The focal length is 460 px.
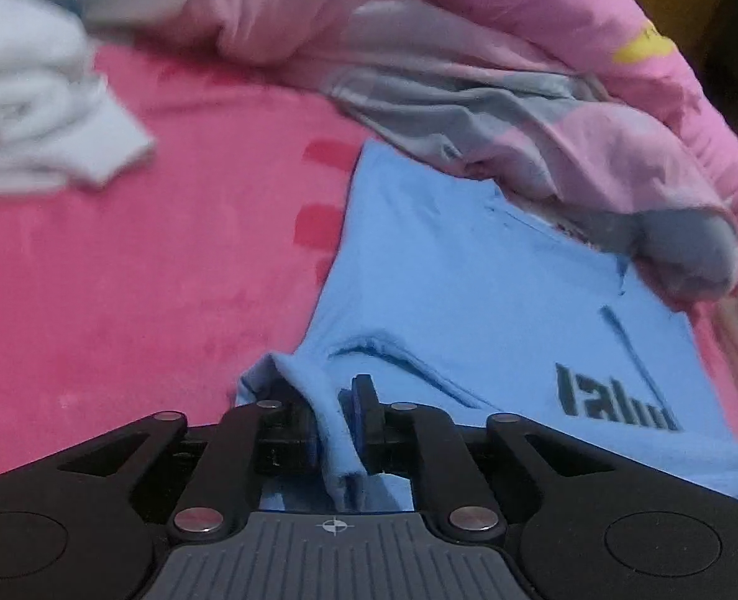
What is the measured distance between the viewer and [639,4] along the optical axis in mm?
1591

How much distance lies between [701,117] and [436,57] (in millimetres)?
407

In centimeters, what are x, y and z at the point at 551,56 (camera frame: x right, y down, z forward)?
(18.0, -22.9, 37.9)

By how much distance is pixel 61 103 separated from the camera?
166 millimetres

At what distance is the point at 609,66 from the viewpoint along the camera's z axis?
38.5 centimetres

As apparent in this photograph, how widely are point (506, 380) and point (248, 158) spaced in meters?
0.19

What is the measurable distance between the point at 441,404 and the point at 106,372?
0.13 m

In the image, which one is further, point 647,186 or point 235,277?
point 647,186

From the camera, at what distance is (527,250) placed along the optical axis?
350mm

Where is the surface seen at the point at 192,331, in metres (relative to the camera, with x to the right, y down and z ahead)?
(-0.062, 0.012, 0.156)

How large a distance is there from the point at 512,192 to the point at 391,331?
0.929 ft

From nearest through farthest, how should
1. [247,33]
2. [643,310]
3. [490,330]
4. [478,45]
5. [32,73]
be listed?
[32,73], [490,330], [247,33], [478,45], [643,310]

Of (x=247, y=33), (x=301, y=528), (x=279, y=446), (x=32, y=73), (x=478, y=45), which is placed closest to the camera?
(x=301, y=528)

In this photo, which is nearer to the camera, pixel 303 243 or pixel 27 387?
pixel 27 387

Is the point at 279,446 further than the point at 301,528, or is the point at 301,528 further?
the point at 279,446

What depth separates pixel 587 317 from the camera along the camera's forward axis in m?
0.33

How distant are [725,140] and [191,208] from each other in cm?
70.8

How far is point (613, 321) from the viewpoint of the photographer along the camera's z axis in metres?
0.35

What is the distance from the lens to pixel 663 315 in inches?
16.67

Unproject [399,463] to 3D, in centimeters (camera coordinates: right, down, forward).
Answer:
(0.7, 3.6, 9.9)

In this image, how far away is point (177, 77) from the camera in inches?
10.91

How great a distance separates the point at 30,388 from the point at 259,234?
5.19 inches

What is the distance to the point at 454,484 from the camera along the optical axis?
0.236 ft
